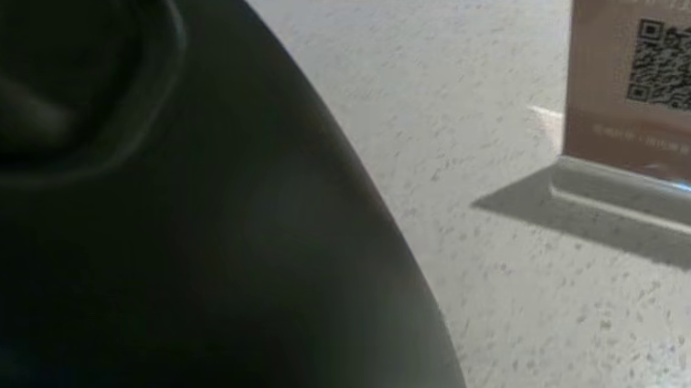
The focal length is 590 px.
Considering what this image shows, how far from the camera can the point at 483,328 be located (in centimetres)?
25.1

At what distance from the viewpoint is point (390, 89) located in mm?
365

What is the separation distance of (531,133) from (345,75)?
12.9 centimetres

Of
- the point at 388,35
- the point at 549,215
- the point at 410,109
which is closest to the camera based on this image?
the point at 549,215

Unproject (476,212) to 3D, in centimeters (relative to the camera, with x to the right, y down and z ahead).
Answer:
(6.7, 0.9, 29.1)

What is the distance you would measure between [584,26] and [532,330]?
0.424ft

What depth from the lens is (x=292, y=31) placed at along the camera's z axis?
42.8 cm

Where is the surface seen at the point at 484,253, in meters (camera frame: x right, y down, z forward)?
(0.067, 0.029, 0.275)

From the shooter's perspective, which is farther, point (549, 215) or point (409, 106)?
point (409, 106)

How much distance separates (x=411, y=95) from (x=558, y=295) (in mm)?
158

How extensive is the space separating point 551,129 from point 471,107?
0.161 feet

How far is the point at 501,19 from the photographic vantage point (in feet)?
1.26

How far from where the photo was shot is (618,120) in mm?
255

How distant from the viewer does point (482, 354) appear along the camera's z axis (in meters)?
0.24

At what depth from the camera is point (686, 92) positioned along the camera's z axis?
225 mm

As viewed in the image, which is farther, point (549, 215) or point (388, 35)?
point (388, 35)

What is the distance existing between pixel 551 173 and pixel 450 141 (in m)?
0.06

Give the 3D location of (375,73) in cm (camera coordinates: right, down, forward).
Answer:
(2.0, -7.6, 37.7)

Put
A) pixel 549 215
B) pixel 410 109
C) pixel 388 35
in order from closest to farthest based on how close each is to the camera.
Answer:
pixel 549 215, pixel 410 109, pixel 388 35

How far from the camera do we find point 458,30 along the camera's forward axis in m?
0.39

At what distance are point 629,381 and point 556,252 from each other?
6.7 cm

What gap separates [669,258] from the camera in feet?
0.81
